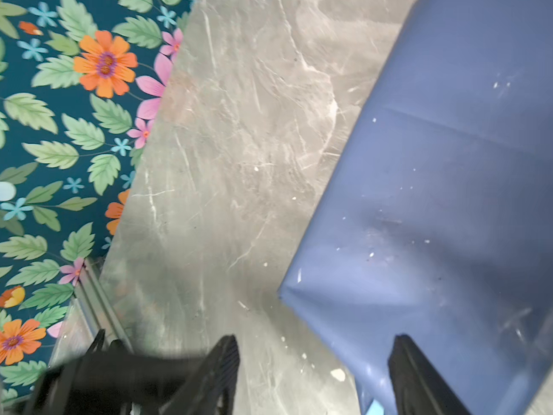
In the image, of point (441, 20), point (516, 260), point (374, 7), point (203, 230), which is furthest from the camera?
point (203, 230)

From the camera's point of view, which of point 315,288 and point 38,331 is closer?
point 315,288

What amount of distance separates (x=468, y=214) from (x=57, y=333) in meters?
0.80

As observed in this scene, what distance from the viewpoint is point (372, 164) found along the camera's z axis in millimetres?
160

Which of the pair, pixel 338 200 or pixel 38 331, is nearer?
pixel 338 200

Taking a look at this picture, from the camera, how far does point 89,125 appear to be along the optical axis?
561 millimetres

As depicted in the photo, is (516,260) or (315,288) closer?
(516,260)

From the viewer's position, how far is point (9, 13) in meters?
0.45

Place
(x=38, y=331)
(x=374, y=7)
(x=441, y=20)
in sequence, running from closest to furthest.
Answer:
1. (x=441, y=20)
2. (x=374, y=7)
3. (x=38, y=331)

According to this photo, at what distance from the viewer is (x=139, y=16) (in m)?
0.54

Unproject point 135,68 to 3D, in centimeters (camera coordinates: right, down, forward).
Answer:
(-26.4, -25.2, 56.7)

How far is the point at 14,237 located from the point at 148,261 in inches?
10.62

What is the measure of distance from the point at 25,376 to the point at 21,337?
0.287 ft

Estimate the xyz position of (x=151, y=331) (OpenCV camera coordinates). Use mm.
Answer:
(-173, 163, 446)

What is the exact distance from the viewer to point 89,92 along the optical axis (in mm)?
540

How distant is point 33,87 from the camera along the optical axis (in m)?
0.50

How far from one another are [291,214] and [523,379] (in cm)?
21.7

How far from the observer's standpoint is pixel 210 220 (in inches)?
15.36

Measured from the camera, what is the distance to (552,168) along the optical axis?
0.10 metres

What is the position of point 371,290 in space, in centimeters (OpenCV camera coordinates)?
(5.3, 4.2, 15.2)

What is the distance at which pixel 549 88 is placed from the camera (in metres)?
0.10

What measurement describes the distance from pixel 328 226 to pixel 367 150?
0.05m

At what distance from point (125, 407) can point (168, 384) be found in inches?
1.34
